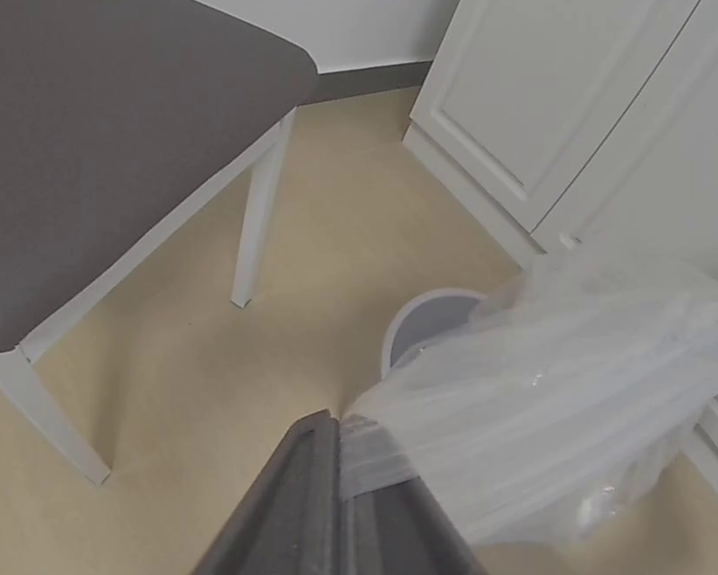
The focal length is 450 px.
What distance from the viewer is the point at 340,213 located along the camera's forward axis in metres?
0.902

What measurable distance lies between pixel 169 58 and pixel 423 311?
38.7 cm

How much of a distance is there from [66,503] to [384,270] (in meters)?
0.631

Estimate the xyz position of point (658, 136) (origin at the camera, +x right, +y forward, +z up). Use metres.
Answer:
(0.489, 0.629, 0.221)

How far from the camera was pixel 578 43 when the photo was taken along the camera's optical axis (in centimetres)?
65.4

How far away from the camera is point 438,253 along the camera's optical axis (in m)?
0.921

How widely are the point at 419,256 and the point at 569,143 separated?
357 millimetres

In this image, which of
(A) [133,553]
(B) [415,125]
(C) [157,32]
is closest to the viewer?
(C) [157,32]

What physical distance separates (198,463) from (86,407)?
0.557 feet

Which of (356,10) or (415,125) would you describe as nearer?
(356,10)

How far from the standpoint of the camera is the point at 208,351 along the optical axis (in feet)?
2.185

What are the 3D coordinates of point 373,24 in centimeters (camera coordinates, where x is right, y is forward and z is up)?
(4.1, 96.7, 62.5)

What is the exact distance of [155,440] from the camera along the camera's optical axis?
57.5 cm

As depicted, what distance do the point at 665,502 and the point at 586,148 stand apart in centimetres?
67.5

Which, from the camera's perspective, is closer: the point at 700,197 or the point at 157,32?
the point at 157,32

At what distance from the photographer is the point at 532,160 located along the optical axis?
0.830 metres

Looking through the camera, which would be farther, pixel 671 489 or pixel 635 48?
pixel 671 489

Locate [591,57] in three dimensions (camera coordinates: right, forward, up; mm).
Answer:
(402, 650, 369)

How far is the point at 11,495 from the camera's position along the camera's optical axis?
1.542ft

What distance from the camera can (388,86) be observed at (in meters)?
1.198

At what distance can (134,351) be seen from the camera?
24.64 inches

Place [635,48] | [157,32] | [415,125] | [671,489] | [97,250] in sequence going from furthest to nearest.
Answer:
[415,125], [671,489], [635,48], [157,32], [97,250]

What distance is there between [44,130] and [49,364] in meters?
0.451
